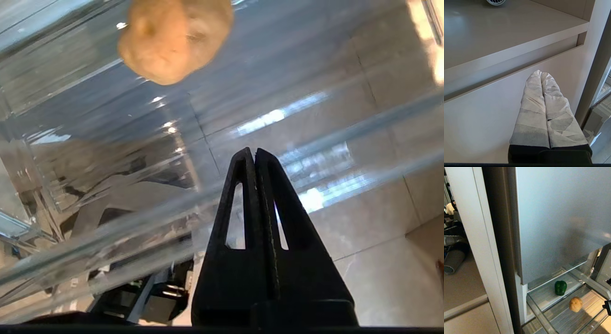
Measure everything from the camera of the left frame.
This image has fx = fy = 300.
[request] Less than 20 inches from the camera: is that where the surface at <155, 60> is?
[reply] yes
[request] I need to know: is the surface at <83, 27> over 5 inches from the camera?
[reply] yes
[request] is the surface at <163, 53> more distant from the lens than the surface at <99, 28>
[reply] no
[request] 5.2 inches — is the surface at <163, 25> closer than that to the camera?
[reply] no
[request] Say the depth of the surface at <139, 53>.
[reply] 9.0 inches
